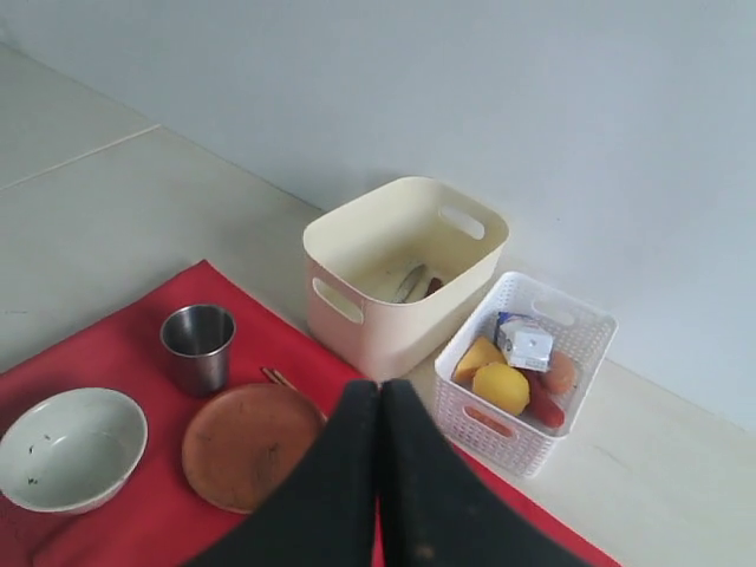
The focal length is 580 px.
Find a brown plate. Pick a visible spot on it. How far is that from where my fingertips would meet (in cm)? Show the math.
Where the fingertips would meet: at (383, 424), depth ≈ 12.0 cm
Brown plate: at (251, 436), depth ≈ 62.0 cm
Ahead = object depth - fingertip depth = 62.0 - 12.0 = 50.0 cm
Right of the fingertips ≈ -13.3 cm
Down from the fingertips ≈ 15.3 cm
Distance = sqrt(ahead^2 + right^2 + down^2) = sqrt(50.0^2 + (-13.3)^2 + 15.3^2) = 54.0 cm
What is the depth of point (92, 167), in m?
1.022
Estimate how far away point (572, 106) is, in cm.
63.0
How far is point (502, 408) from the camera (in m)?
0.655
